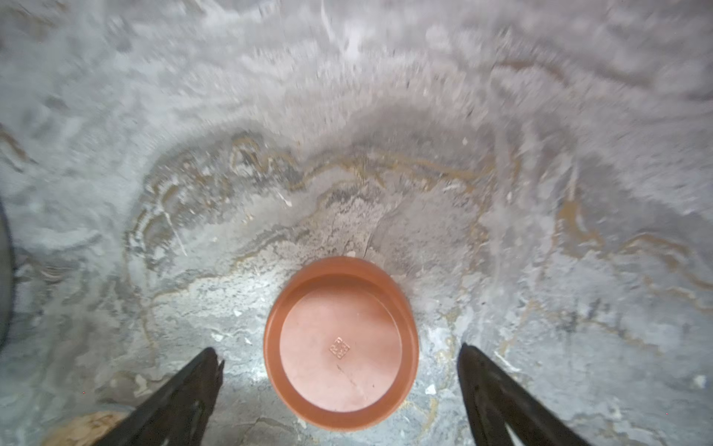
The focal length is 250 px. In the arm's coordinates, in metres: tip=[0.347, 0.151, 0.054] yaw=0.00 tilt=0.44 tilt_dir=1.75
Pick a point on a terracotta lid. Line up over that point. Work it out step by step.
Terracotta lid: at (340, 352)
Spot straight below the gripper: (349, 322)
Gap right in the picture ~ -0.005 m
Gap up in the picture ~ -0.015 m
Picture right, in the arm's axes = (cos(yaw), sin(yaw)) = (cos(0.00), sin(0.00)) = (1.000, 0.000)
Picture up, in the arm's axes = (-sin(yaw), cos(yaw)) = (0.000, 1.000)
Move = gap right * picture right + gap up * picture up = -0.005 * (1.000, 0.000) + (-0.015) * (0.000, 1.000) = (-0.005, -0.015) m
Goal = tip + move = (0.347, 0.151) + (-0.005, -0.015) = (0.342, 0.136) m
Distance to move = sqrt((-0.005)**2 + (-0.015)**2) = 0.016 m
Lined up before the move (within 0.02 m)? 0.016 < 0.02, so yes
